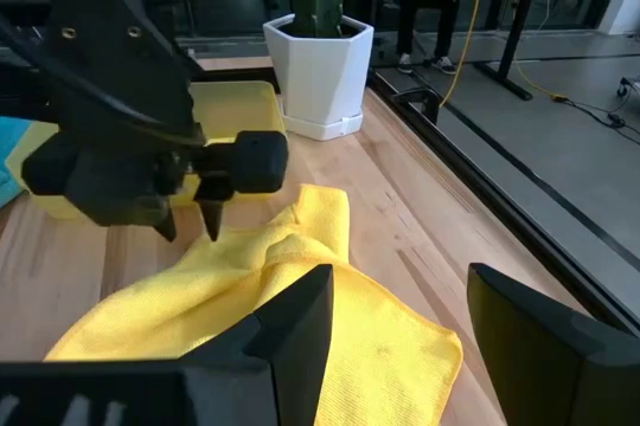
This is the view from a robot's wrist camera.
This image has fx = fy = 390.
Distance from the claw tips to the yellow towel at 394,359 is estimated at 8.7in.
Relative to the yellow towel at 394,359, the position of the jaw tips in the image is higher.
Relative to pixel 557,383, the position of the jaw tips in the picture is higher.
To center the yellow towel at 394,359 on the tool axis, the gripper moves 0.4in to the right and 6.3in down.
